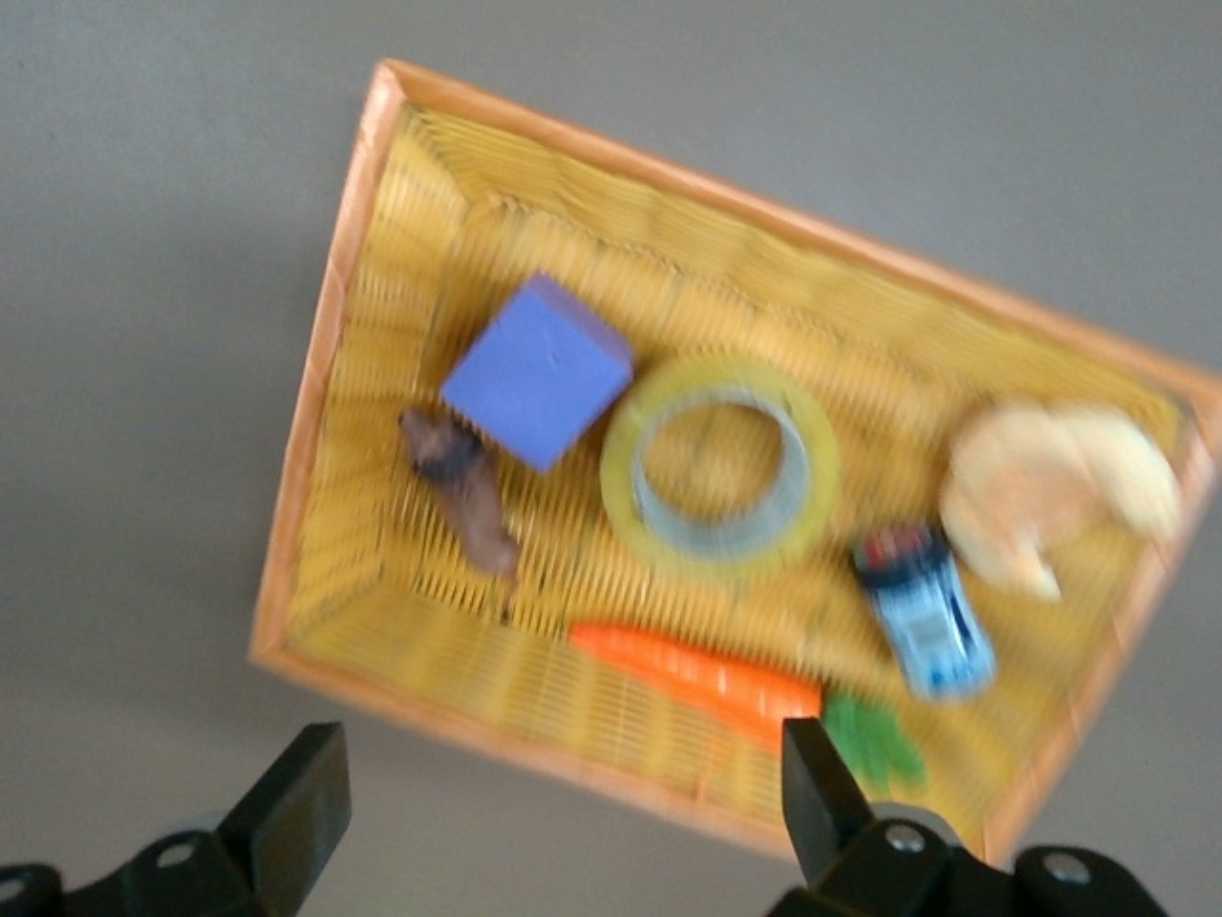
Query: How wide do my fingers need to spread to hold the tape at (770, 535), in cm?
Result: About 10.9 cm.
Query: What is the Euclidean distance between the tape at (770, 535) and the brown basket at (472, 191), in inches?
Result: About 8.5 in.
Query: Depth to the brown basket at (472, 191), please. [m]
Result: It's about 0.344 m away.
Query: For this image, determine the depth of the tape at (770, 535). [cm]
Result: About 36.0 cm from the camera.
